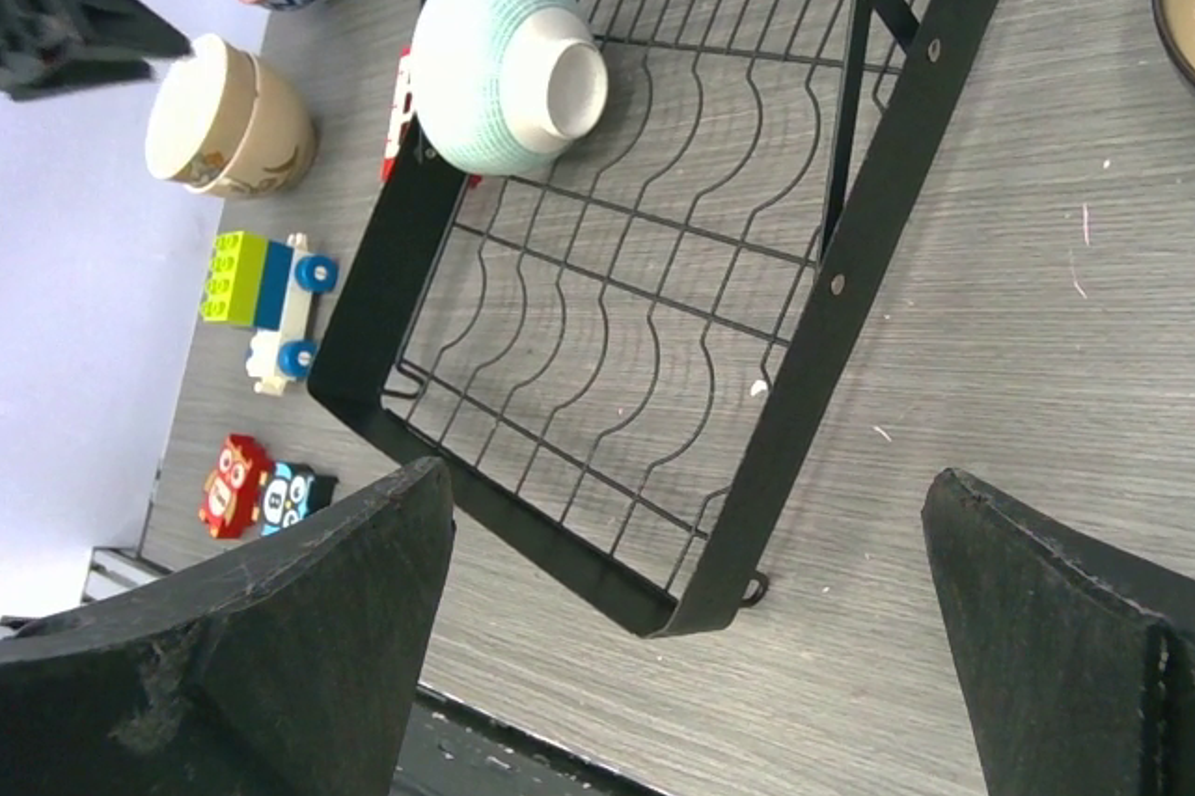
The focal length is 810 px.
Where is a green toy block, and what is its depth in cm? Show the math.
Pixel: (237, 265)
Edges: (225, 323), (244, 231)
Size in the image = √((244 - 225)² + (323 - 231)²) = 94 px
Actual size ≈ 6.4 cm
Distance from the camera = focal length × actual size / size in the image = 810 × 6.4 / 94 = 55.1 cm
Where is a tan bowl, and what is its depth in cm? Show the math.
Pixel: (204, 97)
Edges: (166, 180), (233, 47)
Size in the image = √((233 - 166)² + (180 - 47)²) = 149 px
Actual size ≈ 10.9 cm
Distance from the camera = focal length × actual size / size in the image = 810 × 10.9 / 149 = 59.3 cm
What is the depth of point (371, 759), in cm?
11.4
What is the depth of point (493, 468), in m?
0.467
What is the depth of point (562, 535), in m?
0.390
